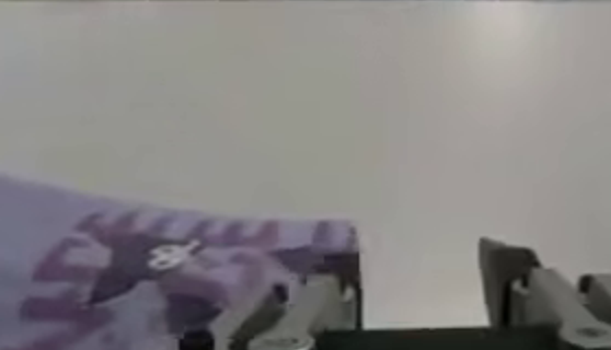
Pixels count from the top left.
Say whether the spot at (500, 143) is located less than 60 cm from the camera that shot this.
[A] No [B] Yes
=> [B] Yes
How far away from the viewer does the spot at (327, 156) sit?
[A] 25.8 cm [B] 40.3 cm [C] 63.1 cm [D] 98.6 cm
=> [B] 40.3 cm
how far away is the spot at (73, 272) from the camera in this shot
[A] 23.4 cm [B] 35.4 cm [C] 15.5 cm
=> [B] 35.4 cm
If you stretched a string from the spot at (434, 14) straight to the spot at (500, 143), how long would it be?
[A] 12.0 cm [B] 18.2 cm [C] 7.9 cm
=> [B] 18.2 cm
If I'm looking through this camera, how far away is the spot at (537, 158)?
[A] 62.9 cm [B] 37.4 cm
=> [B] 37.4 cm
